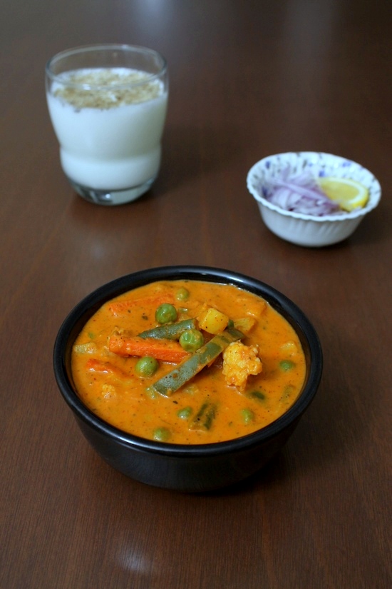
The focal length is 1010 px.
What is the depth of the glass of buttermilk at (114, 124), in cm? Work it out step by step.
Edge pixels: (107, 45), (107, 205)
Real span ≈ 10.5 cm
Span in the image = 205 - 45 = 160 px
Depth = focal length · real span / span in the image = 1010 · 10.5 / 160 = 66.3 cm
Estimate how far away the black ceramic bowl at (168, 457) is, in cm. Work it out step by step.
Edge pixels: (53, 367), (323, 367)
Real span ≈ 12.2 cm
Span in the image = 323 - 53 = 270 px
Depth = focal length · real span / span in the image = 1010 · 12.2 / 270 = 45.6 cm
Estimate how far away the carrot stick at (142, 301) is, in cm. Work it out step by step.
Edge pixels: (108, 308), (173, 300)
Real span ≈ 3.4 cm
Span in the image = √((173 - 108)² + (308 - 300)²) = 65 px
Depth = focal length · real span / span in the image = 1010 · 3.4 / 65 = 52.8 cm
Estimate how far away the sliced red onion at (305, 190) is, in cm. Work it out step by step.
Edge pixels: (262, 193), (339, 209)
Real span ≈ 5.1 cm
Span in the image = √((339 - 262)² + (209 - 193)²) = 79 px
Depth = focal length · real span / span in the image = 1010 · 5.1 / 79 = 65.2 cm
